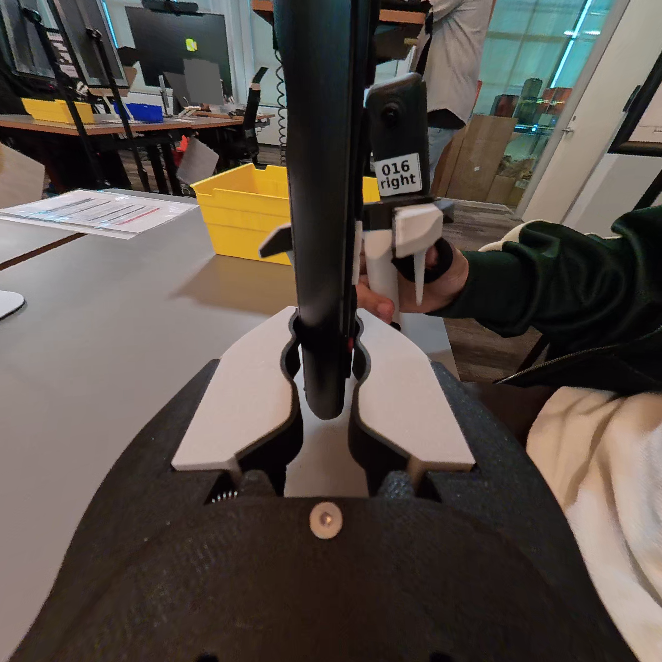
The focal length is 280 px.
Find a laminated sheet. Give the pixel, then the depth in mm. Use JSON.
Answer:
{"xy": [97, 211], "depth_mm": 555}

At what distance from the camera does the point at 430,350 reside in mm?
309

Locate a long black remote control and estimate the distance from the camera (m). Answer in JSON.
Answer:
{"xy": [322, 179], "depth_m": 0.068}

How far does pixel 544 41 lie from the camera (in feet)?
12.366

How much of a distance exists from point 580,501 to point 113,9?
8.139 meters

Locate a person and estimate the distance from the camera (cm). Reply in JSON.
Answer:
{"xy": [455, 71], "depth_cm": 150.5}

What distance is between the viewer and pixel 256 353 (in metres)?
0.096

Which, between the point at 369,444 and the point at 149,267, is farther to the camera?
the point at 149,267

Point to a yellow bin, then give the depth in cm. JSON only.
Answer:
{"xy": [243, 211], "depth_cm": 38.7}

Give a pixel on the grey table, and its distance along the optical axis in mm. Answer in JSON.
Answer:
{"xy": [107, 322], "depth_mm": 302}

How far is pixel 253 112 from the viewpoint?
3211 mm

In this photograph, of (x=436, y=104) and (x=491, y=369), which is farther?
(x=436, y=104)

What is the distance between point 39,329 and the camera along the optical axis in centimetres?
28.5

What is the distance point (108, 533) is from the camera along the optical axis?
0.052 meters

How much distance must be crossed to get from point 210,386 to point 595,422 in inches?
12.92

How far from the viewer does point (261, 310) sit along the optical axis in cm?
34.2

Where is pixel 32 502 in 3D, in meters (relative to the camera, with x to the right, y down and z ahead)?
(-0.182, 0.104, 0.169)

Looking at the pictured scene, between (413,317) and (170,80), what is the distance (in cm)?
404.6

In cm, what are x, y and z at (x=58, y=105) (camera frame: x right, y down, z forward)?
(-164.9, -136.7, 168.3)

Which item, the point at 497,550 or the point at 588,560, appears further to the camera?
the point at 588,560

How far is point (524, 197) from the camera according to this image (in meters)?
3.278

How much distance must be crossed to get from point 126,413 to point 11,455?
0.218ft
